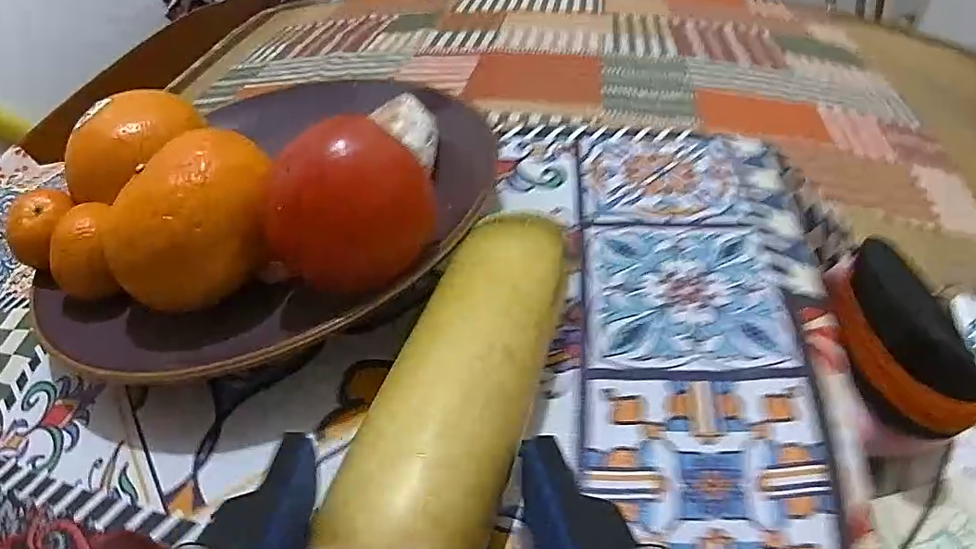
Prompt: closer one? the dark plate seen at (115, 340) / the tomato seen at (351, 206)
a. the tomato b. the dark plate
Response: a

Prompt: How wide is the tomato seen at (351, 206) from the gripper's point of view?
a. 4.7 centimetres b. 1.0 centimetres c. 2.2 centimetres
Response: a

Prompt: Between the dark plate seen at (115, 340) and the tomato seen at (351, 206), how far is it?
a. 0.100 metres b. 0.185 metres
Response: a

